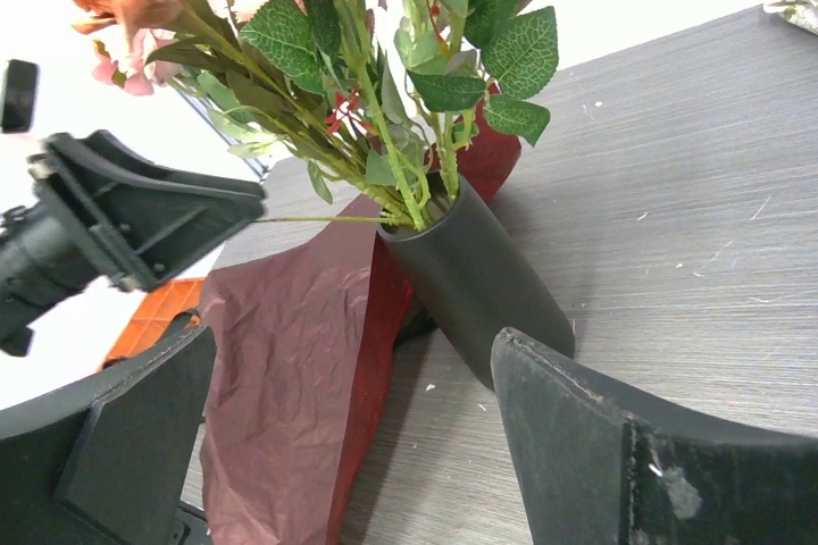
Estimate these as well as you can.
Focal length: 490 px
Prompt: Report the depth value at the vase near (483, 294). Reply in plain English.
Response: Judging by eye, the vase near (483, 294) is 0.357m from the camera.

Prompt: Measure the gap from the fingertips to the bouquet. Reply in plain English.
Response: The separation between the fingertips and the bouquet measures 0.110m.

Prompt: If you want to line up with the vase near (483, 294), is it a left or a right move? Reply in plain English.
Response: Relative to the end effector, the vase near (483, 294) falls on the right.

